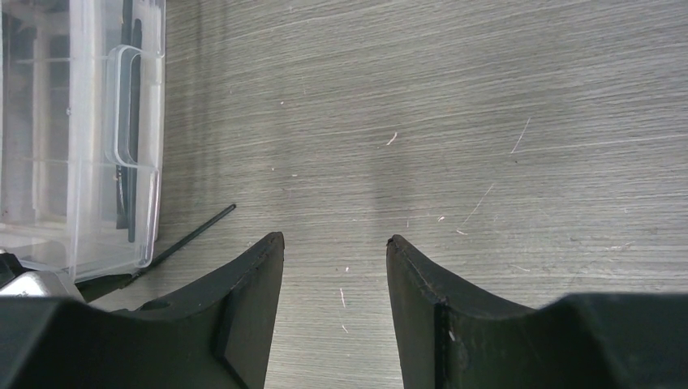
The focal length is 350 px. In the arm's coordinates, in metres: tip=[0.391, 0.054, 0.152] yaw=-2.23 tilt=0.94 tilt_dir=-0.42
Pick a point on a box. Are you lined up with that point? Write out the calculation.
Box: pixel (82, 104)
Going straight down, the gripper lands at: (387, 225)
Error right in the image ≈ -0.172 m
Error up in the image ≈ 0.079 m
Image right, in the arm's axes = (cos(yaw), sin(yaw)) = (cos(-2.23), sin(-2.23)) = (-0.612, -0.790)
Image up, in the arm's axes = (-sin(yaw), cos(yaw)) = (0.790, -0.612)
Move = error right · image right + error up · image up = -0.172 · (-0.612, -0.790) + 0.079 · (0.790, -0.612) = (0.168, 0.088) m
Goal = tip + move = (0.391, 0.054) + (0.168, 0.088) = (0.559, 0.142) m
Length of the move = √(0.168² + 0.088²) = 0.190 m
Lined up (within 0.02 m)? 0.190 ≥ 0.02, so no
